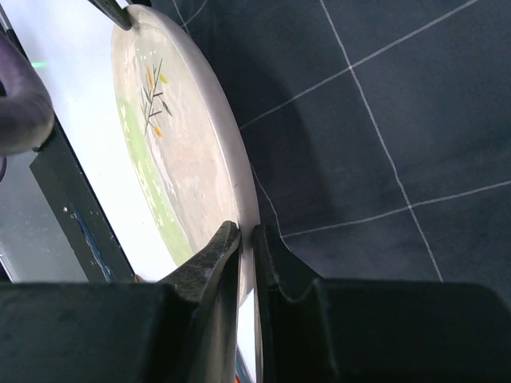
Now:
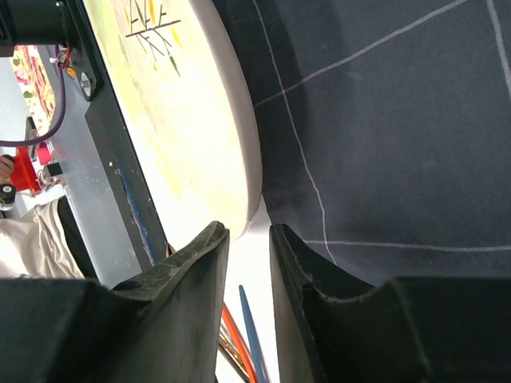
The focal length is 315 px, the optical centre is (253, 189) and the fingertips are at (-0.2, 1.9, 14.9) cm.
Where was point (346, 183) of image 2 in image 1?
[289, 191]
